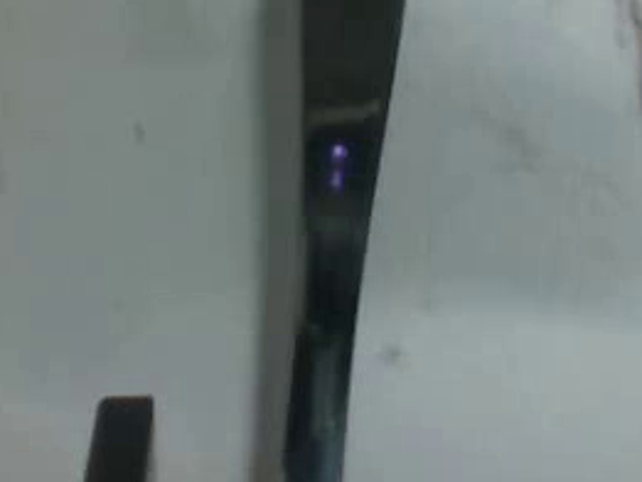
depth at the knife at pixel (343, 202) = 245 mm
the spot at (8, 1) z distance from camera = 246 mm
the spot at (468, 99) camera depth = 255 mm
the spot at (303, 116) depth value = 245 mm
